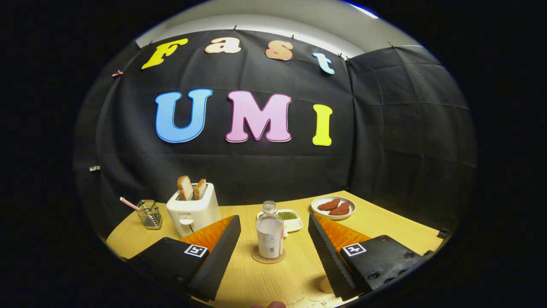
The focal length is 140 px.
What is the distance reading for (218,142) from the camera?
1.993 feet

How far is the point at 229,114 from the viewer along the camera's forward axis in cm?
61.2

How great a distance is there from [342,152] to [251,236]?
869 mm

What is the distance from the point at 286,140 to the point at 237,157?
27.6 centimetres

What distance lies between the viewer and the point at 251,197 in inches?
27.65

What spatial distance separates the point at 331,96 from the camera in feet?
2.834

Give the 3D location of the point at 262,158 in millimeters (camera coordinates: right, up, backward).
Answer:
(-78, 4, -704)

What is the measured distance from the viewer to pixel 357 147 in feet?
3.238

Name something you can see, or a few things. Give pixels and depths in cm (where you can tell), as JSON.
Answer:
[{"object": "plate", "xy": [333, 207], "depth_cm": 53.4}, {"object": "toaster", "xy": [193, 210], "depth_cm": 25.6}, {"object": "wire basket", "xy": [149, 214]}, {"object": "coaster", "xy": [269, 261], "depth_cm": 24.8}, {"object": "table", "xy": [265, 282]}, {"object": "bottle", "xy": [270, 233], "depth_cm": 23.3}]

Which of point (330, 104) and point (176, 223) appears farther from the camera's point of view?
point (330, 104)

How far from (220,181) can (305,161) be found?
486mm

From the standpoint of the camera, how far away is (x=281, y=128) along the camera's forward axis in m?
0.727

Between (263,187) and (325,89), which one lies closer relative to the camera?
(263,187)

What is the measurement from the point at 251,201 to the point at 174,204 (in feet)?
1.578

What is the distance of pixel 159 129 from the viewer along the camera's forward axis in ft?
1.555

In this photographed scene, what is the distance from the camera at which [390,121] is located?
2.370 feet

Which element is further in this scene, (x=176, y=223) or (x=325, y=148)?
(x=325, y=148)

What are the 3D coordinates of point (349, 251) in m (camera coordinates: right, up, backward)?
(0.044, -0.065, -0.060)
